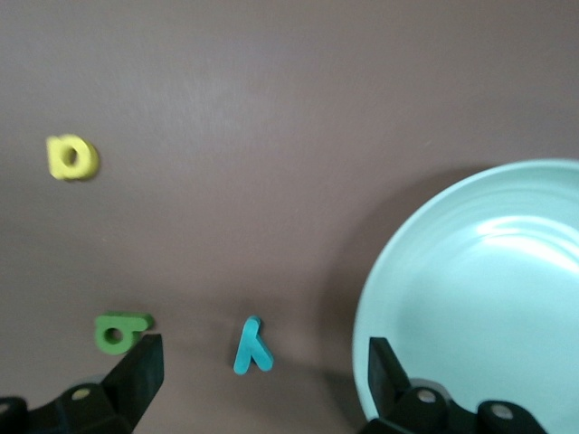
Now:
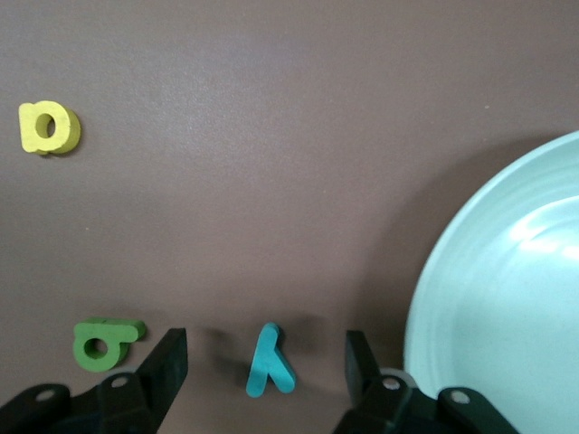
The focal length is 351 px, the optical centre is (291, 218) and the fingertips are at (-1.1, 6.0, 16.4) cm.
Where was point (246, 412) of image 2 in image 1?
[235, 387]
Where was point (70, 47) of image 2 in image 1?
[89, 91]
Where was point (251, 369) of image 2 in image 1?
[237, 352]
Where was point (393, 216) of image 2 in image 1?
[352, 230]
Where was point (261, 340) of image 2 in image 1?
[245, 330]
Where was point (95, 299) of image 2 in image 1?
[111, 297]
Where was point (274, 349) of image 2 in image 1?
[256, 337]
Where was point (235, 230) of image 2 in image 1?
[225, 240]
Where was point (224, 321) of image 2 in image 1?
[216, 312]
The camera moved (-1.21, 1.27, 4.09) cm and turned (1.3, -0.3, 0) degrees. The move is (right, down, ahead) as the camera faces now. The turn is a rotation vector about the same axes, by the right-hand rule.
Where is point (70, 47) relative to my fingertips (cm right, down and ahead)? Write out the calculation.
Same point in image 1: (89, 91)
Lens distortion: small
Without the rotation = (89, 91) rotated by (-1.3, 0.3, 0) degrees = (93, 100)
Disparity in y = 100 - 47 = 53 px
Pixels from centre = 100 - 218 = -118 px
Depth = (focal length * move down - pixels from centre * move ahead) / disparity = (351 * 1.27 - (-118) * 4.09) / 53 = (445.77 - (-482.62)) / 53 = 928.39 / 53 = 17.5 cm
Right of the camera: about -11.2 cm
Down from the camera: about -8.6 cm
Offset = (right, down, depth) - fingertips = (-11.2, -8.6, 17.5) - (-1.1, 6.0, 16.4) = (-10.1, -14.6, 1.1) cm
If I closed now, would that point be between the fingertips? no
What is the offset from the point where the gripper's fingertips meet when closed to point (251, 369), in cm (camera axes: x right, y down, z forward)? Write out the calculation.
Same point in image 1: (237, 352)
Lens distortion: small
Without the rotation = (237, 352) rotated by (-1.3, 0.3, 0) degrees = (238, 361)
Disparity in x = 238 - 251 = -13 px
Pixels from centre = 238 - 291 = -53 px
Depth = (focal length * move right - pixels from centre * move ahead) / disparity = (351 * (-1.21) - (-53) * 4.09) / (-13) = (-424.71 - (-216.77)) / (-13) = -207.94 / (-13) = 16.0 cm
Right of the camera = (x - centre x) * depth / focal length = (251 - 291) * 16.0 / 351 = -1.8 cm
Down from the camera = (y - centre y) * depth / focal length = (369 - 218) * 16.0 / 351 = 6.9 cm
Offset = (right, down, depth) - fingertips = (-1.8, 6.9, 16.0) - (-1.1, 6.0, 16.4) = (-0.7, 0.9, -0.4) cm
If I closed now, would that point be between the fingertips? yes
